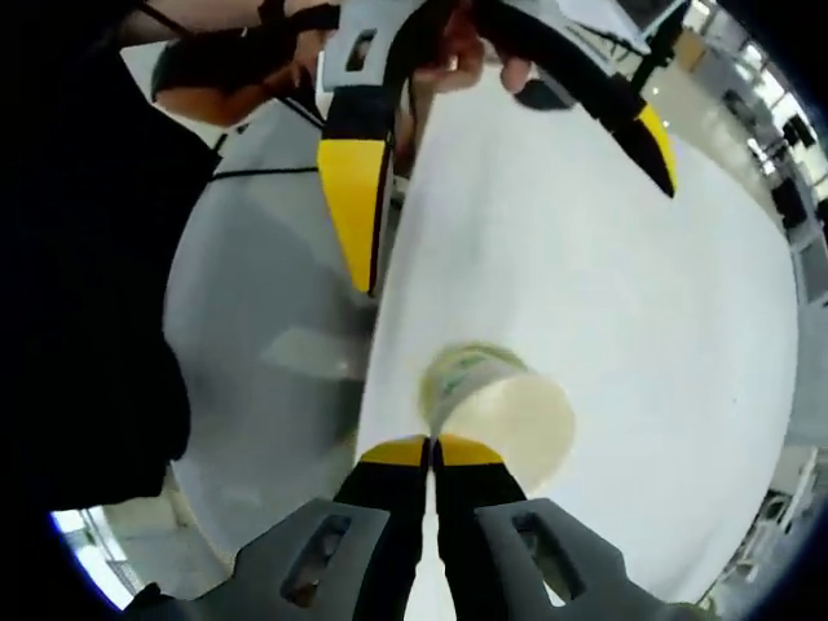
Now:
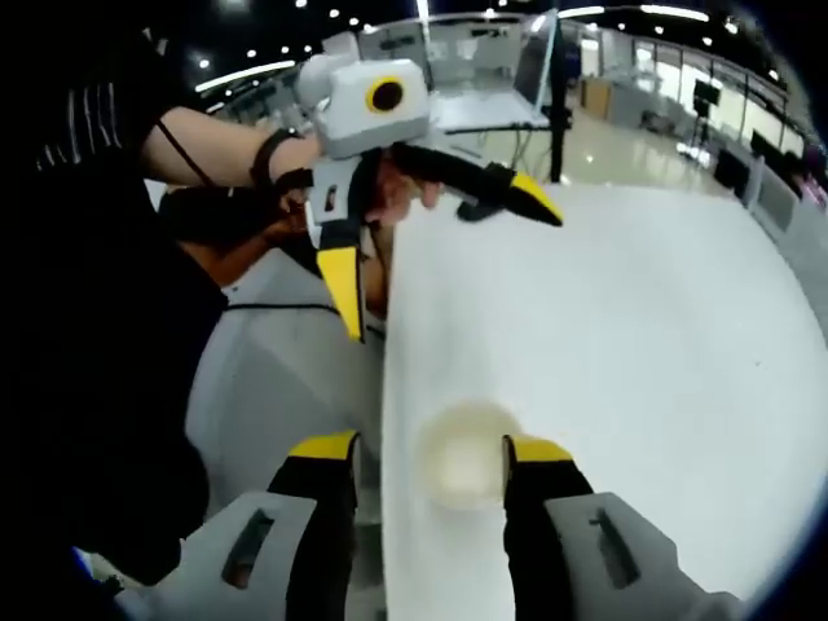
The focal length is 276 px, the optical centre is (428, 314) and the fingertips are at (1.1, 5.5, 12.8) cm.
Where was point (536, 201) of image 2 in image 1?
[658, 151]
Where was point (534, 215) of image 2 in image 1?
[645, 165]
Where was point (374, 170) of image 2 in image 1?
[442, 17]
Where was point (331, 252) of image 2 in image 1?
[342, 143]
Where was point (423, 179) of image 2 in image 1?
[512, 53]
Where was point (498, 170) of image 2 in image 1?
[626, 88]
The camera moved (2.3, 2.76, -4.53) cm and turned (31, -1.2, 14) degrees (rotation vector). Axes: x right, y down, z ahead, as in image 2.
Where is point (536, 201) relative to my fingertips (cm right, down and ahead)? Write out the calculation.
Match in image 1: (658, 151)
Lens distortion: too large to triangulate
Depth ≈ 17.1 cm
Right of the camera ≈ 7.5 cm
Down from the camera ≈ -8.0 cm
From the fingertips = (right, down, depth) - fingertips = (7.5, -8.0, 17.1) - (1.1, 5.5, 12.8) = (6.4, -13.5, 4.3) cm
Between the fingers? no
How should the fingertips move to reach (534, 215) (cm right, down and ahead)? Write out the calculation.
Match in image 1: (645, 165)
Lens distortion: too large to triangulate
Depth ≈ 17.7 cm
Right of the camera ≈ 7.6 cm
Down from the camera ≈ -7.1 cm
From the fingertips = (right, down, depth) - fingertips = (7.6, -7.1, 17.7) - (1.1, 5.5, 12.8) = (6.5, -12.6, 4.9) cm
Between the fingers? no
